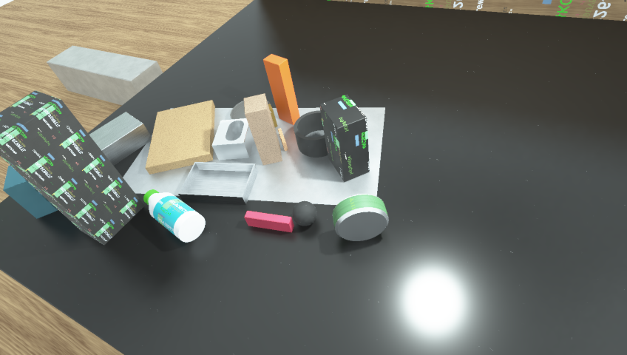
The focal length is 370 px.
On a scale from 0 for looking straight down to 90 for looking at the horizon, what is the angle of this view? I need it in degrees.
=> 43
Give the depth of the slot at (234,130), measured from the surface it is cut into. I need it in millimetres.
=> 33
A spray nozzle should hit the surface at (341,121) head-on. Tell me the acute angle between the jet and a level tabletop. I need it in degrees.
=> 89
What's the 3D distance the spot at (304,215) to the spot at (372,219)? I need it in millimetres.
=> 117
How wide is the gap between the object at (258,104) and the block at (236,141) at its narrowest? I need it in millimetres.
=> 23
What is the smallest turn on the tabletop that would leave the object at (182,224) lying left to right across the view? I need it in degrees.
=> 39
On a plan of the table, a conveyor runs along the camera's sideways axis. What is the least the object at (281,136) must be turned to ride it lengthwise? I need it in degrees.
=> 74
